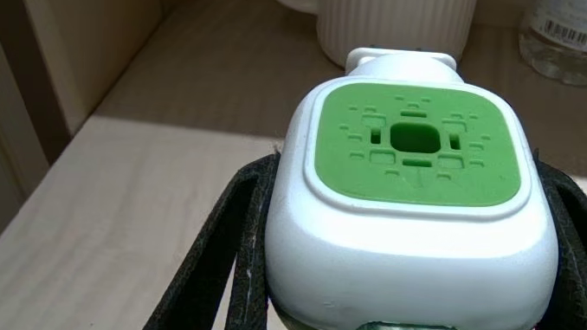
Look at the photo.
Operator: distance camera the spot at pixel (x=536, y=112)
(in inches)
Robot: 11.6 in
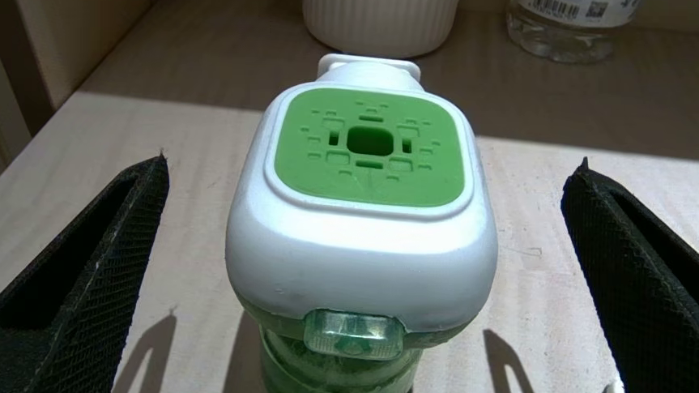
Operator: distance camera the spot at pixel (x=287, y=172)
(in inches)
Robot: 3.6 in
